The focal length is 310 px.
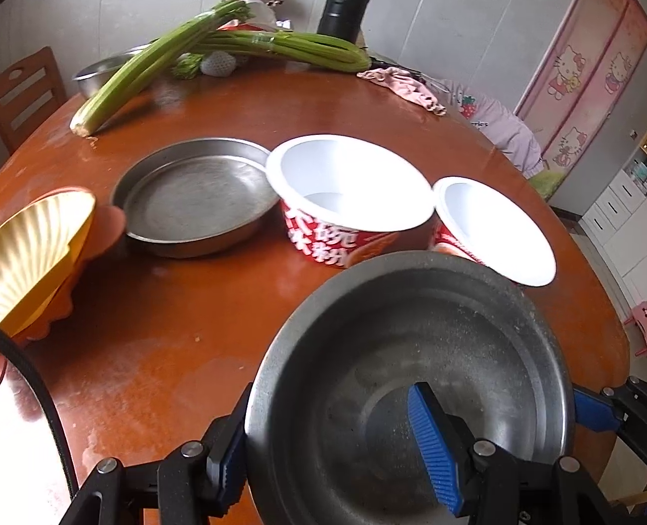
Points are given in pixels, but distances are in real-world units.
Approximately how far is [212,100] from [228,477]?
17.43 inches

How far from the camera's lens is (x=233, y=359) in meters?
0.15

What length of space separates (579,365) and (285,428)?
10.57 inches

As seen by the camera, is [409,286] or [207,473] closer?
[207,473]

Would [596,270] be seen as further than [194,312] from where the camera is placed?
Yes

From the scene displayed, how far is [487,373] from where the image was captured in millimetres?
127

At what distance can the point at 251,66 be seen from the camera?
1.690ft

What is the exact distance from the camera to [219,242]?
0.18 m

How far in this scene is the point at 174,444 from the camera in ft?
0.38

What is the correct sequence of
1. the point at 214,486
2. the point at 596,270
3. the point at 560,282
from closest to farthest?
the point at 214,486, the point at 560,282, the point at 596,270

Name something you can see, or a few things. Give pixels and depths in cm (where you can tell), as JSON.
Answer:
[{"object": "smaller cup", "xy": [495, 227], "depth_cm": 23.5}, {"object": "black flask", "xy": [343, 4]}, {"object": "pink cloth", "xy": [405, 86], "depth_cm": 52.6}, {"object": "larger cup", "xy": [348, 195], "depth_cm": 24.6}, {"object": "steel bowl", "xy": [343, 401], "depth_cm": 11.7}, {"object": "shallow steel plate", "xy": [195, 195], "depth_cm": 22.9}]

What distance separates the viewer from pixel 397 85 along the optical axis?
0.53 m

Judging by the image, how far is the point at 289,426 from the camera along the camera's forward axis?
3.84 inches

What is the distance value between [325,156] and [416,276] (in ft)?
0.47

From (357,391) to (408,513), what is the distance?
0.06m

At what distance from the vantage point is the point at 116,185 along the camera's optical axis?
0.637 ft

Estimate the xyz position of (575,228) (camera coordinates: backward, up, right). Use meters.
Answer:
(-2.185, 0.436, 2.367)

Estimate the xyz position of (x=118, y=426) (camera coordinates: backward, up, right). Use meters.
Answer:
(-0.113, -0.077, -0.107)
